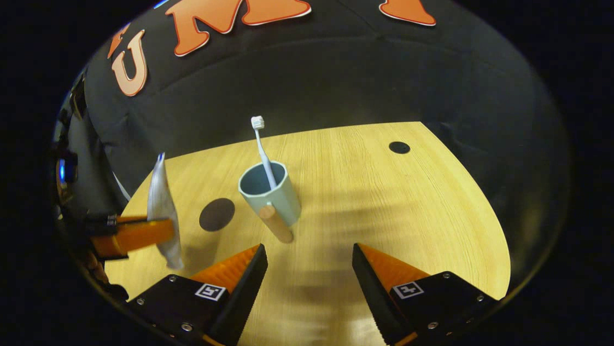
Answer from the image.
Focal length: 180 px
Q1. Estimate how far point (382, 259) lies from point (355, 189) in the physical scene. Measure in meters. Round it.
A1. 0.20

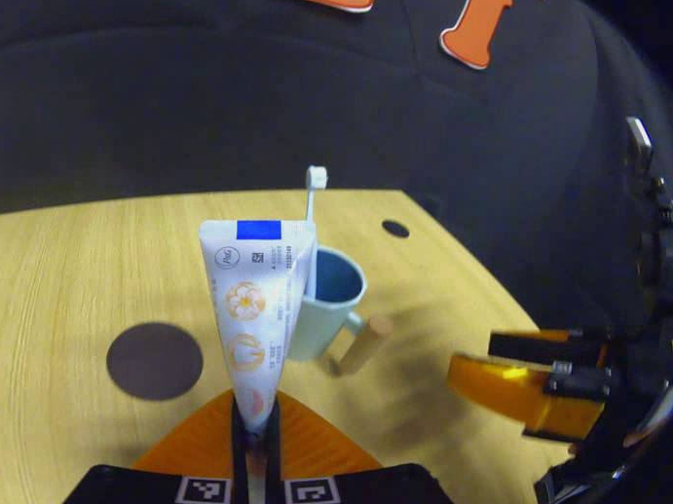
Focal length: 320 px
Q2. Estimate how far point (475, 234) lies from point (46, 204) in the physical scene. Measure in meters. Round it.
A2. 1.07

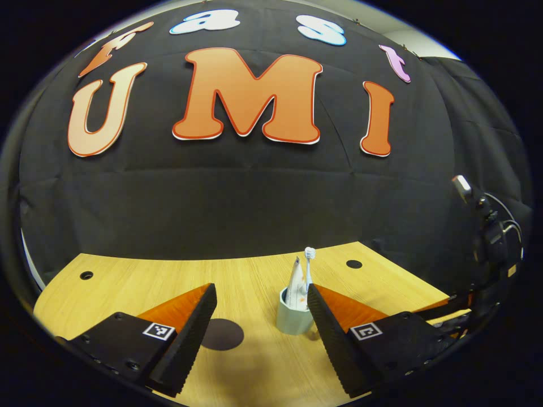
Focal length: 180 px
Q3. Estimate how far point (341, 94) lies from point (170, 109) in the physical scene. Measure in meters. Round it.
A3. 0.48

